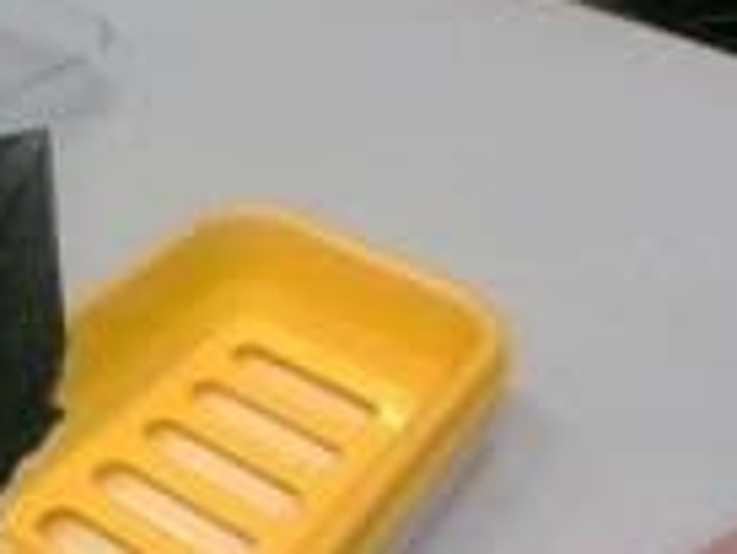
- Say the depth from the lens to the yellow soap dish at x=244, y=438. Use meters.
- I'd say 0.285 m.
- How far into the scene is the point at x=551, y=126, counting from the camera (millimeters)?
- I'd say 450 mm.
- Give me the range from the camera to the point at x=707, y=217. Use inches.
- 16.1 in.
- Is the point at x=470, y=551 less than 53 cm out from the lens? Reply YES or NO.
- YES
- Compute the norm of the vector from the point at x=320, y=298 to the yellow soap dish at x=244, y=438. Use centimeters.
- I get 4.7 cm.
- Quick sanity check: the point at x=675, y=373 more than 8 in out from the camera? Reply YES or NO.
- YES
